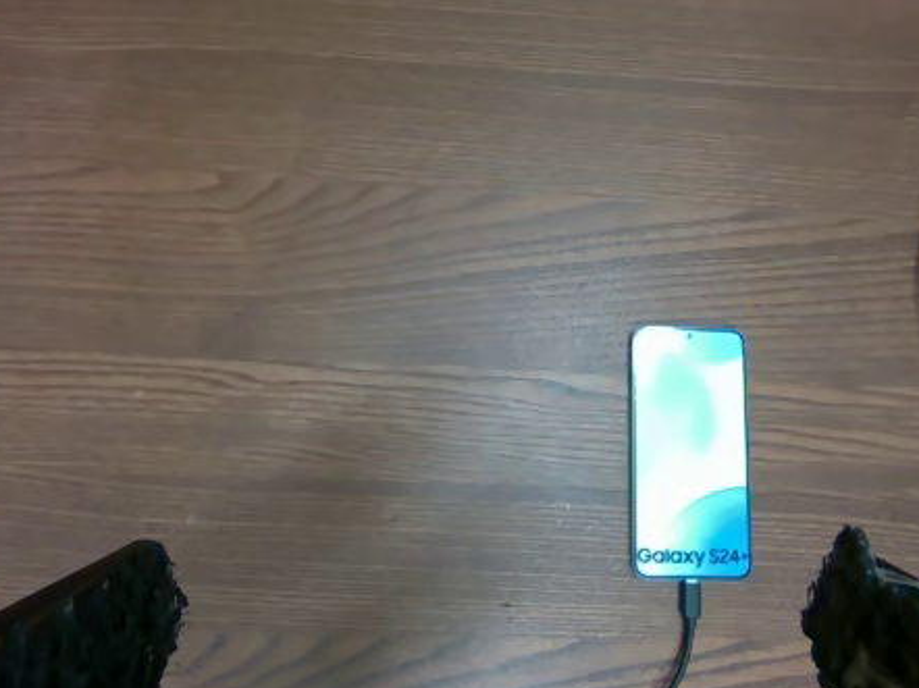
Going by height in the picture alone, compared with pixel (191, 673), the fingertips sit higher.
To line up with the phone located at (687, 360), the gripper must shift right.
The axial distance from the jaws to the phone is 0.321m.
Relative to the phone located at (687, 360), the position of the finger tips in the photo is lower.
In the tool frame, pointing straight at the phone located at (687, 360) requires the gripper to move down.
